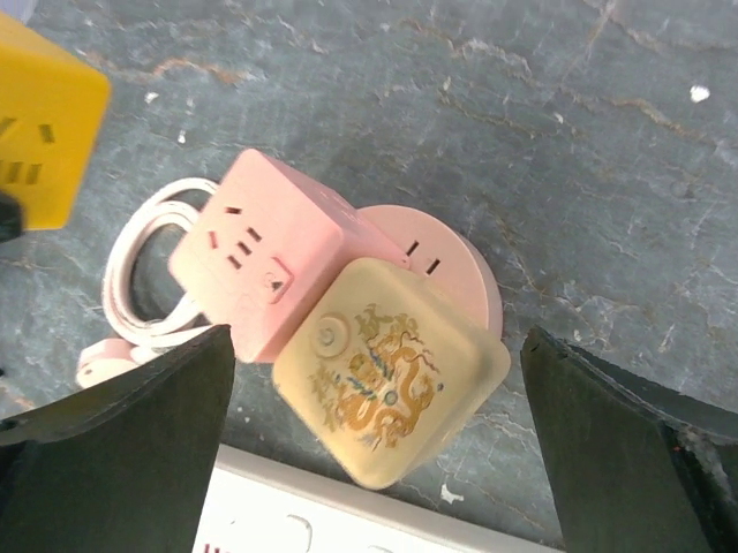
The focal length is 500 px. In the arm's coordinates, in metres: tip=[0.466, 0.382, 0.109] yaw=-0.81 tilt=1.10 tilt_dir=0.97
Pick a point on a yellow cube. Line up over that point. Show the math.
Yellow cube: at (2, 98)
Spot straight below the gripper: (383, 335)
Error right in the picture ~ -0.088 m
Error up in the picture ~ 0.063 m
Picture right, in the arm's axes = (cos(yaw), sin(yaw)) = (cos(-0.81), sin(-0.81)) = (0.689, -0.724)
Picture up, in the arm's axes = (-sin(yaw), cos(yaw)) = (0.724, 0.689)
Move = error right * picture right + error up * picture up = -0.088 * (0.689, -0.724) + 0.063 * (0.724, 0.689) = (-0.015, 0.107) m
Goal = tip + move = (0.466, 0.382) + (-0.015, 0.107) = (0.451, 0.489) m
Length of the move = sqrt((-0.015)**2 + 0.107**2) = 0.108 m
Lined up to begin with (within 0.02 m)? 0.108 >= 0.02, so no
